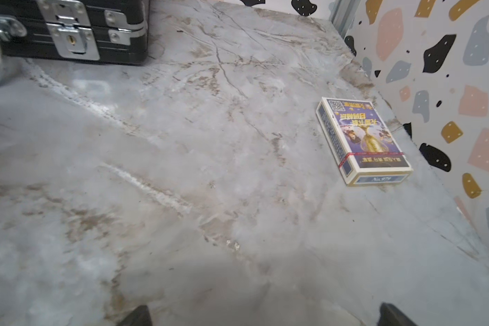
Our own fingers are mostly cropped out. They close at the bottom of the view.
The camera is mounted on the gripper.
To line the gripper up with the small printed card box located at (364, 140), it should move 9 centimetres right and 3 centimetres up.
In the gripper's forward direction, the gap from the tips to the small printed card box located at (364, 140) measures 15 centimetres.
